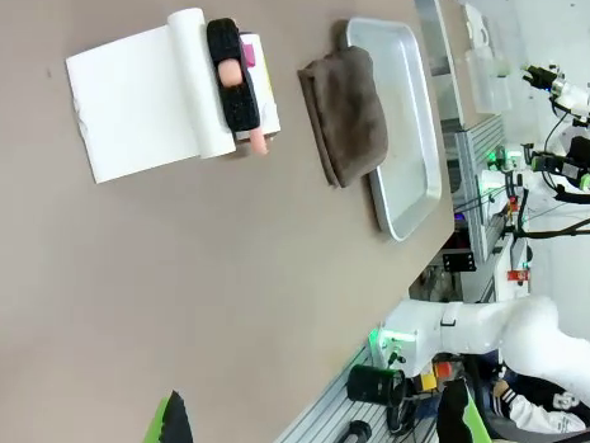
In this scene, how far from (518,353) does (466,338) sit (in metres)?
0.14

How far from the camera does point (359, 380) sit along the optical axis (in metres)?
0.91

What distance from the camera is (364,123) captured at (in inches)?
25.76

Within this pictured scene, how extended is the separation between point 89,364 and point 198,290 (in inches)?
5.04

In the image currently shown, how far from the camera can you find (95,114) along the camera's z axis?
1.050 ft

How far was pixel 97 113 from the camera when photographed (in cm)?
32.0

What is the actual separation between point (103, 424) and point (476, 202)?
1990 millimetres

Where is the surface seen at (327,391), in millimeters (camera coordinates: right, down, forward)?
(65, 328, 843)

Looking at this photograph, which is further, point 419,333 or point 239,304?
point 419,333

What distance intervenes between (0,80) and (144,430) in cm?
30.1

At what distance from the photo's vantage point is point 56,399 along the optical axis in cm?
28.7

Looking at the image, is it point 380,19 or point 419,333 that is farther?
point 419,333

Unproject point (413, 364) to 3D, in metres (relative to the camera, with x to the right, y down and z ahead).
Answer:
(0.274, 0.325, 0.993)

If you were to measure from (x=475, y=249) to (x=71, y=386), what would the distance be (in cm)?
207.6

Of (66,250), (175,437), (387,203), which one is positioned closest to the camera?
(175,437)

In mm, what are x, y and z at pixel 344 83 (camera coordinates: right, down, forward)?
(69, -193, 618)

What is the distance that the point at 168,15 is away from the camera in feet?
1.30

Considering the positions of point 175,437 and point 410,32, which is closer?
point 175,437

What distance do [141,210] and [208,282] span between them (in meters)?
0.10

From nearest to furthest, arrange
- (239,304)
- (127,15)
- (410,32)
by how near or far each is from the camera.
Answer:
1. (127,15)
2. (239,304)
3. (410,32)

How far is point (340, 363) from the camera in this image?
611 millimetres

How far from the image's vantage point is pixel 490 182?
205.6 centimetres

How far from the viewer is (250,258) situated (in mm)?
474
